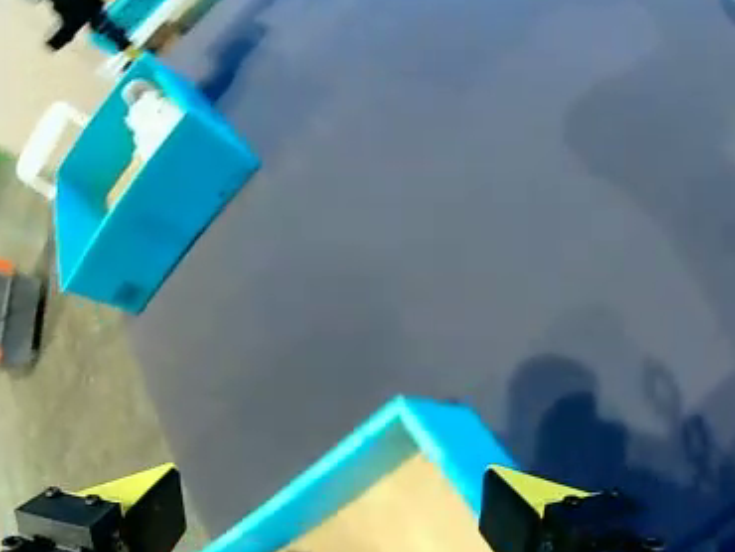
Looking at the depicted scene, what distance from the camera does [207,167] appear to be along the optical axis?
19.71 inches

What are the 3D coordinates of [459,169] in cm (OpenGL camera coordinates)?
(9.4, 10.8, -40.8)

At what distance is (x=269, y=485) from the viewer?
1.285 feet

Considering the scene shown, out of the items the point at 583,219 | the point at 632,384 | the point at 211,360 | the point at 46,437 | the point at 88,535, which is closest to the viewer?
the point at 88,535

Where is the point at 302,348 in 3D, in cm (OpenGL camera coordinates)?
(-6.6, -7.5, -42.5)

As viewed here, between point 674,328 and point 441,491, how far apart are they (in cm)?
23.7

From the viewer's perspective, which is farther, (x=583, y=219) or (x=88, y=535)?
(x=583, y=219)

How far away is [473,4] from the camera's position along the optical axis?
0.476 m

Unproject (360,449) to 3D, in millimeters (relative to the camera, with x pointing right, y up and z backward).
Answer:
(-3, -99, -225)

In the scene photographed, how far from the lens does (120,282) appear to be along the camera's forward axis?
0.523m

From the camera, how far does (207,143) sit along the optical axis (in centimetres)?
47.8

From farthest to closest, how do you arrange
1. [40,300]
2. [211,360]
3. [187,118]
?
[40,300] → [211,360] → [187,118]

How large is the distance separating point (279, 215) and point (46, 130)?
203.9cm

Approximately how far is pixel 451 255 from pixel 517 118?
0.544ft

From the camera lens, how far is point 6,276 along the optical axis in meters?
2.290

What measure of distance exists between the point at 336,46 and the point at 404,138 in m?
0.239

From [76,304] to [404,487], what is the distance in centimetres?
276.6

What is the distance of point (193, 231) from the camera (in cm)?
55.4

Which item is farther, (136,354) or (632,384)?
(136,354)

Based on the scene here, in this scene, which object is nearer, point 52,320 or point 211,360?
point 211,360

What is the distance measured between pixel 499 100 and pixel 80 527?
47.3cm

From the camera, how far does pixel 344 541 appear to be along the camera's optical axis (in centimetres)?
33.0

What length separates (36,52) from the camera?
158.0cm
